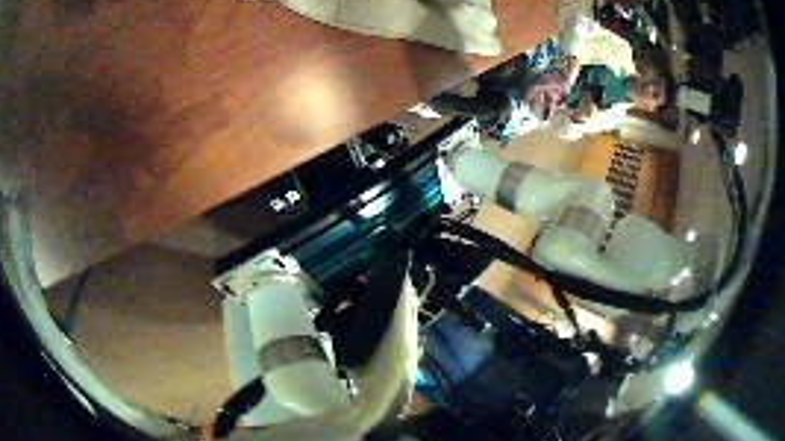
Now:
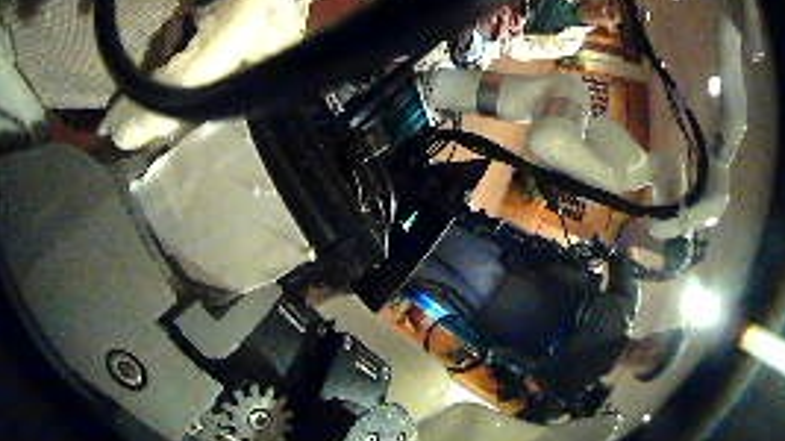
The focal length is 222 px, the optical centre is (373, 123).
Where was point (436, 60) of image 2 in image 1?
[462, 139]
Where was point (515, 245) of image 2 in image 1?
[512, 327]
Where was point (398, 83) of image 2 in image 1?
[419, 161]
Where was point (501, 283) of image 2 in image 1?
[489, 360]
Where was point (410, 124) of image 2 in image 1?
[425, 201]
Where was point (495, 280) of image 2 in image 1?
[484, 356]
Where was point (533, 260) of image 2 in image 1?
[527, 343]
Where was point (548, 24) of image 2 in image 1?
[590, 98]
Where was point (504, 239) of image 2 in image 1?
[502, 320]
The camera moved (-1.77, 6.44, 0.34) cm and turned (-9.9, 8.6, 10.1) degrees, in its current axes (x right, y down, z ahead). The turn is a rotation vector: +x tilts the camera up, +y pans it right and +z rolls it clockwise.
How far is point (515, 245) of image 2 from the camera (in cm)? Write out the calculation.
Same point in image 1: (512, 327)
Lens distortion: too large to triangulate
Estimated depth ≈ 60.6 cm
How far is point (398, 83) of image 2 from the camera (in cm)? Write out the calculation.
Same point in image 1: (419, 161)
Lens distortion: small
Without the rotation = (419, 161) rotated by (9.9, -8.6, -10.1) degrees = (387, 117)
Parallax in y = 117 - 83 = 34 px
Pixels from centre = 117 - 123 = -6 px
Depth = (focal length · move down - pixels from centre · move ahead) / parallax = (222 · 6.44 - (-6) · 0.34) / 34 = (1429.68 - (-2.04)) / 34 = 1431.72 / 34 = 42.1 cm
